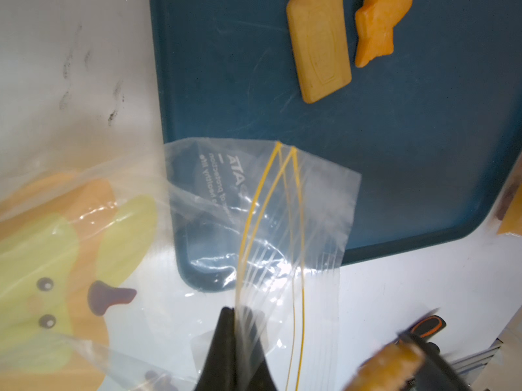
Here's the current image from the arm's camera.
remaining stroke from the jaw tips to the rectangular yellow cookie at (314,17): 10.0 cm
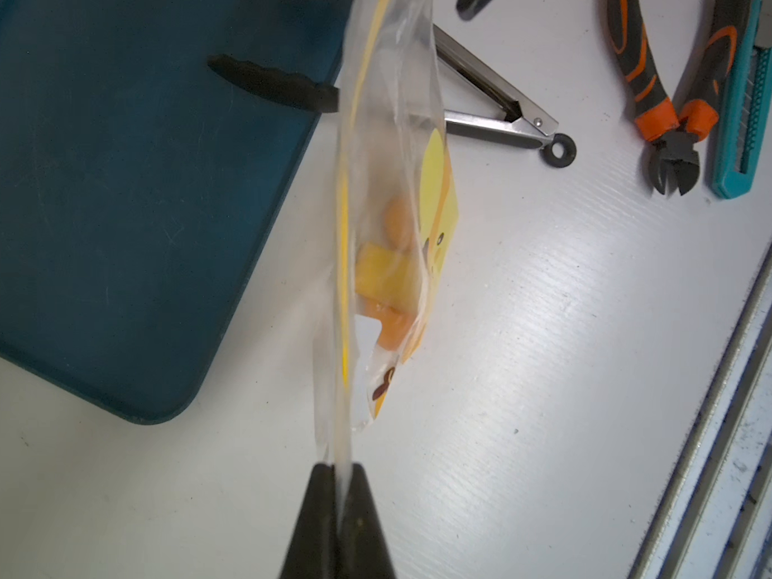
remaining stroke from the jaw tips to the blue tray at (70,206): 19.4 cm
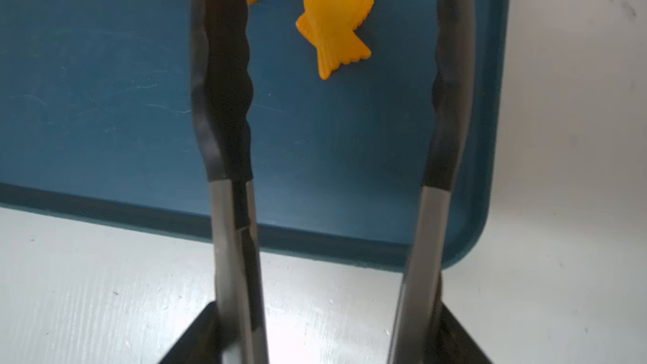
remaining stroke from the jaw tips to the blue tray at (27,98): 12.1 cm
